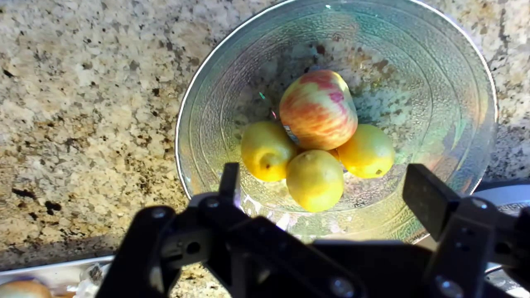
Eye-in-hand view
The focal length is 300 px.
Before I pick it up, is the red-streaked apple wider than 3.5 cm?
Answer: Yes
